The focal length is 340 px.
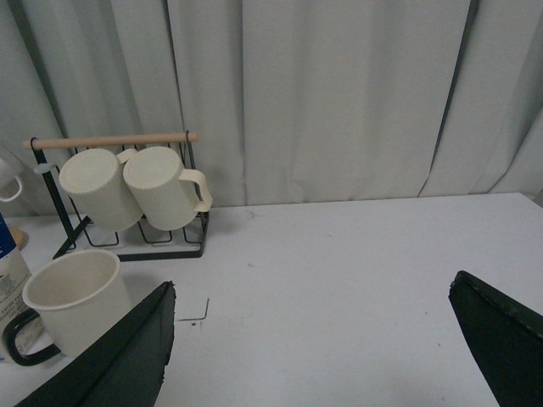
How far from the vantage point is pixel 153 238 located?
1.788 ft

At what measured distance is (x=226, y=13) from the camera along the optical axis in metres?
0.45

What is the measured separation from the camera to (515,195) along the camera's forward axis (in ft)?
2.21

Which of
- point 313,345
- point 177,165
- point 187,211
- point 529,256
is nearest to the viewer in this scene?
point 313,345

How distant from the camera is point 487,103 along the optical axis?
53.8cm

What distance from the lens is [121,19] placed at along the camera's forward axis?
431 millimetres

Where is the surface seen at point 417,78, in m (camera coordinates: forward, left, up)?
(0.513, -0.222, 0.198)

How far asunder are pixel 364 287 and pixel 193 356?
9.38 inches

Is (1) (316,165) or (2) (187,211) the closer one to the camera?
(2) (187,211)

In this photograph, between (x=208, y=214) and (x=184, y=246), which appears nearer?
(x=184, y=246)

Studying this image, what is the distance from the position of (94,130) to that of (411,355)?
0.53m

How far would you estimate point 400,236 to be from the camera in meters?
0.56

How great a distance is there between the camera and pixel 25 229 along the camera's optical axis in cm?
60.2

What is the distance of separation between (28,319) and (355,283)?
38.8cm

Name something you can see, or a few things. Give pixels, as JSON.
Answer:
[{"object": "cup", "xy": [73, 301]}]

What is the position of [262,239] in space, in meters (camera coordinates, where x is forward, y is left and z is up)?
(0.562, 0.015, -0.053)

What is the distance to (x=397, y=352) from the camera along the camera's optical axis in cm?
37.3

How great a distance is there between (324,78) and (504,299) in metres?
0.48
